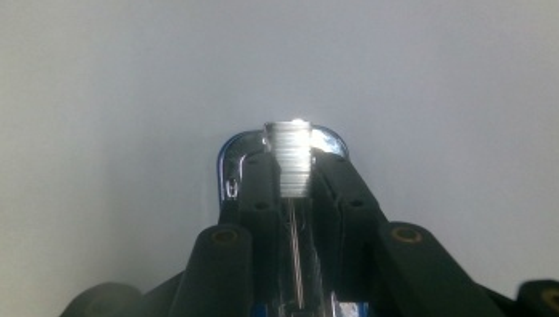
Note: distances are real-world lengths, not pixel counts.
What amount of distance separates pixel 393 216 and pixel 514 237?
51 mm

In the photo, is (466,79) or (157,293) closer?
(157,293)

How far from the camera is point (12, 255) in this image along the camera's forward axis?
148 millimetres

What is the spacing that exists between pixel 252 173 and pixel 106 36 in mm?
129

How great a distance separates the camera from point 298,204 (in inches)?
3.87

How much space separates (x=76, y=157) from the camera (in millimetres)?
157

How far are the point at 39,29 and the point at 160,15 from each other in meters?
0.063

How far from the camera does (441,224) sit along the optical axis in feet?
0.500

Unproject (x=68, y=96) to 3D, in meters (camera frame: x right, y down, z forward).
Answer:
(-0.102, -0.030, 0.163)

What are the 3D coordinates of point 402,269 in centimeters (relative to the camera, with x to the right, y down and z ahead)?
(2.1, 1.9, 5.9)

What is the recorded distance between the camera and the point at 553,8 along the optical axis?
0.571 ft

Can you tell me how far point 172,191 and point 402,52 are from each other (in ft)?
0.414

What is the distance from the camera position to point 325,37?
6.70 inches

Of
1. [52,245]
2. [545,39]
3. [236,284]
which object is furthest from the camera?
[545,39]

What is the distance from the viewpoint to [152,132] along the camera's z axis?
0.524ft

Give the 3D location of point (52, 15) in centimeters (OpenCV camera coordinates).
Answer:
(-11.7, -7.4, 17.2)

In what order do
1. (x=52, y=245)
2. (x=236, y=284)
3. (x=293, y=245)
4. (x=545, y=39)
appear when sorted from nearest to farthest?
(x=236, y=284)
(x=293, y=245)
(x=52, y=245)
(x=545, y=39)

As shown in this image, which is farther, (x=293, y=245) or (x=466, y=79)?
(x=466, y=79)

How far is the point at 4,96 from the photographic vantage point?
0.163 meters

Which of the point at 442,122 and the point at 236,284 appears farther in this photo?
the point at 442,122

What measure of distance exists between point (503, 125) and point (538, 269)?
0.206 feet

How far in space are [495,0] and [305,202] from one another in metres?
0.153

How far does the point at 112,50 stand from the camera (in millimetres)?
168
